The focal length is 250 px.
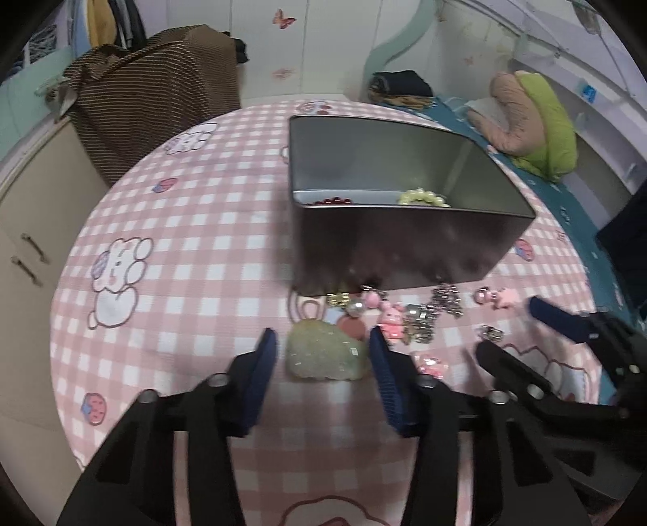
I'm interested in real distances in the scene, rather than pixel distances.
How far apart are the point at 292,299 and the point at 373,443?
0.303 feet

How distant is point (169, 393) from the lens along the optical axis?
104mm

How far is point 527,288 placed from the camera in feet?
0.53

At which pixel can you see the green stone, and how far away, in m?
(324, 357), 0.118 m

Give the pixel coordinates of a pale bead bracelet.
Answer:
[422, 199]

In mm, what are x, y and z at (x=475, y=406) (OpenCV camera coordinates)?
(51, 45, 64)

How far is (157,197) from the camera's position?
18.7 centimetres

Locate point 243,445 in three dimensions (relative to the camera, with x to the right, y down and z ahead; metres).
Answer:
(-0.040, 0.085, 0.096)

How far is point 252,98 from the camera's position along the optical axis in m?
1.15

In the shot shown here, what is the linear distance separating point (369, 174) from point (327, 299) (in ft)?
0.36

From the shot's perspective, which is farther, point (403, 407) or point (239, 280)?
point (239, 280)

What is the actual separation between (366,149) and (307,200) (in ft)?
0.20

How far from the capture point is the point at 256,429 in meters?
0.10

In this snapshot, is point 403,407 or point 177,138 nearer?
point 403,407

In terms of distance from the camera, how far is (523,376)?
0.09 meters

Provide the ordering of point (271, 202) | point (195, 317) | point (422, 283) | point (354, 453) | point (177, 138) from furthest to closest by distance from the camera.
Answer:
point (177, 138) → point (271, 202) → point (422, 283) → point (195, 317) → point (354, 453)

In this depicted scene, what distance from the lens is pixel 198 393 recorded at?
67 mm

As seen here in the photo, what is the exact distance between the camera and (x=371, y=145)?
0.16 meters

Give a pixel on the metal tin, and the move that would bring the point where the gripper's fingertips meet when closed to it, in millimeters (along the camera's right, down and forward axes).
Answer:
[404,239], offset (37, -50, -19)

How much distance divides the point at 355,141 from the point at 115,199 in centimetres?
24.6

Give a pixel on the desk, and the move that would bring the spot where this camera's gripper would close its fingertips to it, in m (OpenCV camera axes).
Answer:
(182,251), offset (-0.101, -0.049, 0.026)
